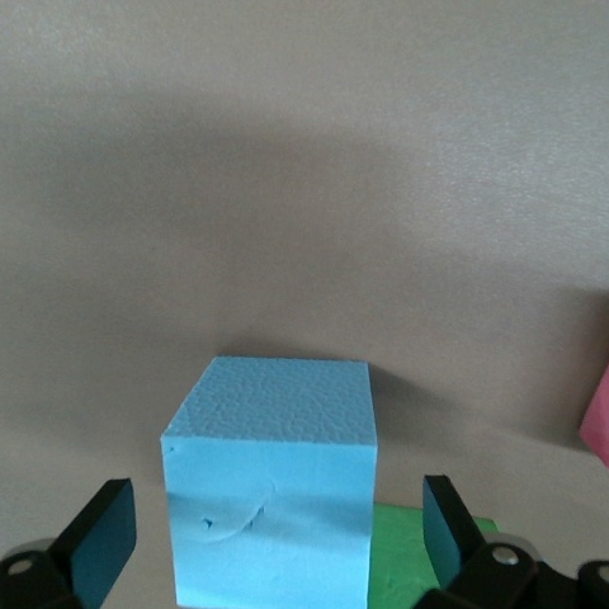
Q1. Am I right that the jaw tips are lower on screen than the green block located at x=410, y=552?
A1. no

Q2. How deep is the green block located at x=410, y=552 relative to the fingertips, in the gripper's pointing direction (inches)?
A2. 0.6 in

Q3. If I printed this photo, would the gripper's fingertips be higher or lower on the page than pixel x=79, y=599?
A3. higher

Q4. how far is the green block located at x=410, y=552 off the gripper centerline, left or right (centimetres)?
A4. right: 4.8 cm

